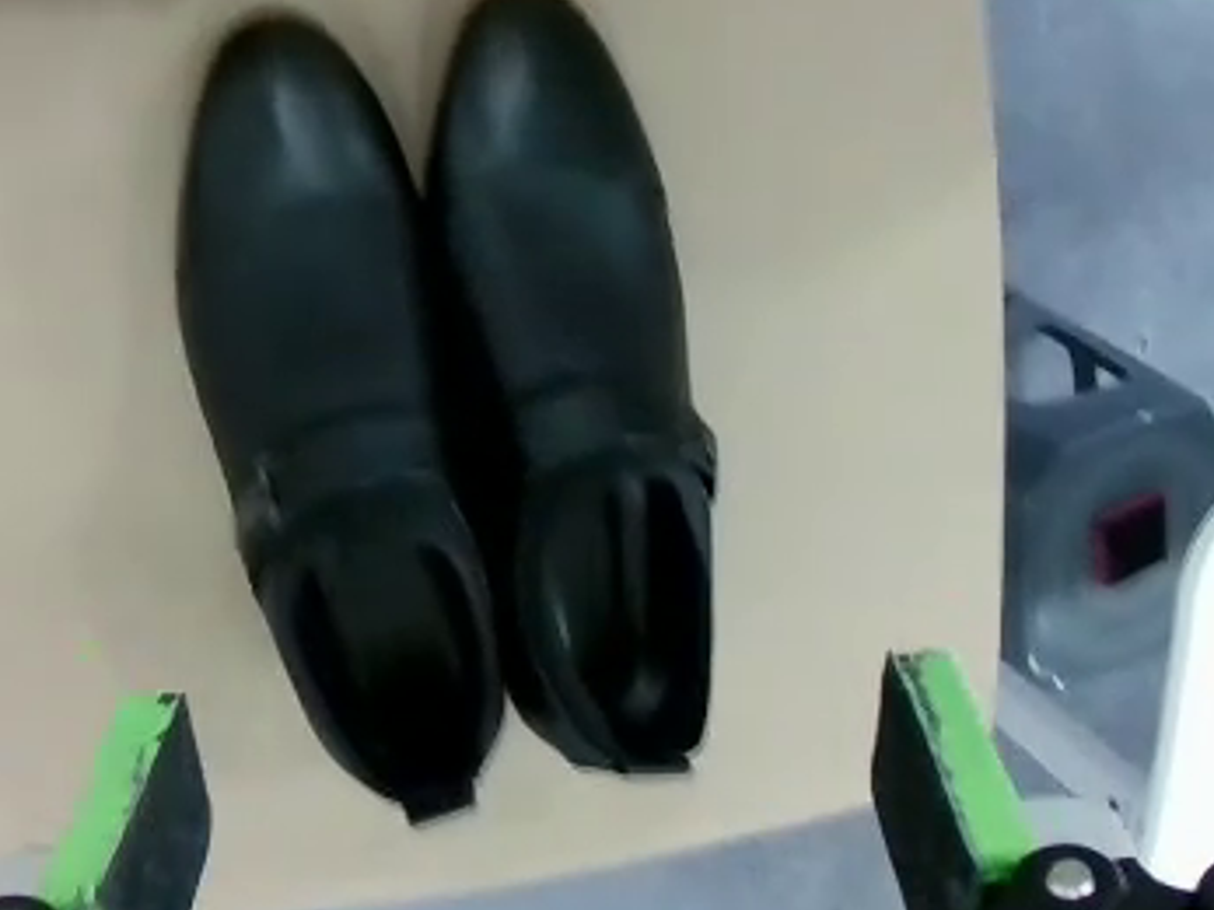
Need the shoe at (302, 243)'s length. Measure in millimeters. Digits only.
254
